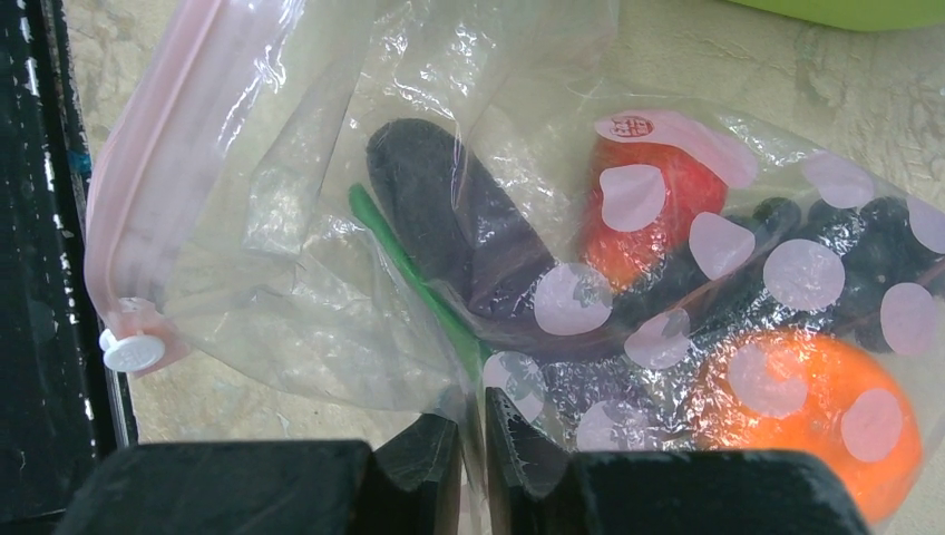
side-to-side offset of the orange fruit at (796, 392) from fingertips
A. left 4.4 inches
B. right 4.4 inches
B
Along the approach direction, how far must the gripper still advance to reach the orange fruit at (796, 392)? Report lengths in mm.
9 millimeters
